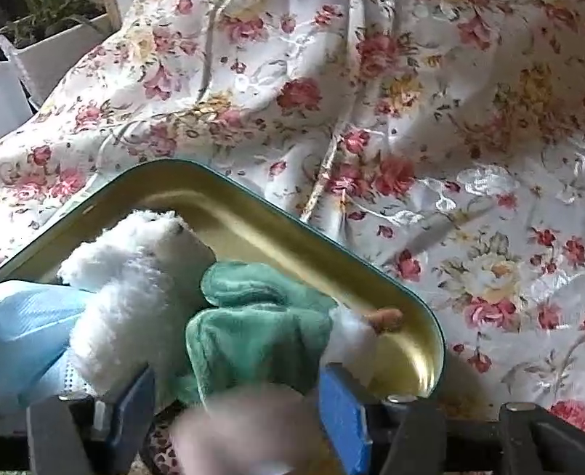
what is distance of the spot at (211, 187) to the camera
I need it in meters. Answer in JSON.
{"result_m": 0.295}

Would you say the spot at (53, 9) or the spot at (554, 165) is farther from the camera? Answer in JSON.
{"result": "spot at (53, 9)"}

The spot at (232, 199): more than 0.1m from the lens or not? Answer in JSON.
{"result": true}

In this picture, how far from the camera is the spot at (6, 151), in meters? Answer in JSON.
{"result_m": 0.349}

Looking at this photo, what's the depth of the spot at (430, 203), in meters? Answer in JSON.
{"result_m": 0.294}

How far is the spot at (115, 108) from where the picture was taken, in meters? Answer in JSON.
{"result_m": 0.368}

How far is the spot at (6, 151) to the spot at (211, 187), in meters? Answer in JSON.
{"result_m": 0.173}

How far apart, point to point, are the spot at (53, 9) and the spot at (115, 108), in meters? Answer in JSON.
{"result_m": 0.314}

